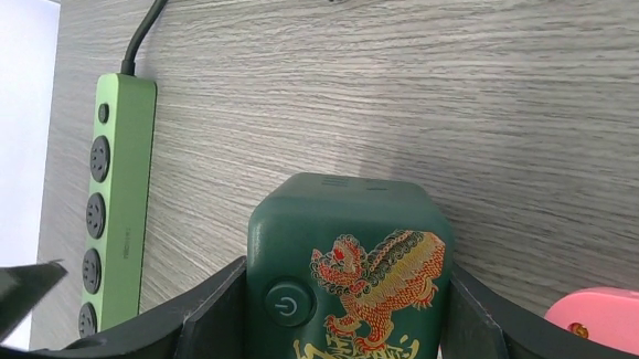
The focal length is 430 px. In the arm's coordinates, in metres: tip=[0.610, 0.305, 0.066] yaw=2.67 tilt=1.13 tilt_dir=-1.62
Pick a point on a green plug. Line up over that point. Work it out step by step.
Green plug: at (344, 286)
Where the gripper would land: (409, 264)
Error right in the picture ≈ 0.025 m, ignoring height (the point only appears left of the landing spot because of the viewpoint)
Error up in the picture ≈ -0.004 m
Picture right, in the arm's axes = (cos(yaw), sin(yaw)) = (cos(2.67), sin(2.67)) = (-0.891, 0.454)
Picture up, in the arm's axes = (-sin(yaw), cos(yaw)) = (-0.454, -0.891)
Move = error right × picture right + error up × picture up = 0.025 × (-0.891, 0.454) + (-0.004) × (-0.454, -0.891) = (-0.020, 0.015) m
Goal = tip + move = (0.610, 0.305) + (-0.020, 0.015) = (0.590, 0.320) m
Distance to move = √((-0.020)² + 0.015²) = 0.025 m
Already lined up (within 0.02 m)? 0.025 ≥ 0.02, so no
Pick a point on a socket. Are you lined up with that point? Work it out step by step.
Socket: at (110, 203)
Where the gripper would land: (409, 264)
Error right in the picture ≈ -0.248 m
Error up in the picture ≈ 0.041 m
Picture right, in the arm's axes = (cos(yaw), sin(yaw)) = (cos(2.67), sin(2.67)) = (-0.891, 0.454)
Picture up, in the arm's axes = (-sin(yaw), cos(yaw)) = (-0.454, -0.891)
Move = error right × picture right + error up × picture up = -0.248 × (-0.891, 0.454) + 0.041 × (-0.454, -0.891) = (0.202, -0.149) m
Goal = tip + move = (0.610, 0.305) + (0.202, -0.149) = (0.812, 0.156) m
Distance to move = √(0.202² + (-0.149)²) = 0.251 m
Lined up (within 0.02 m)? 0.251 ≥ 0.02, so no
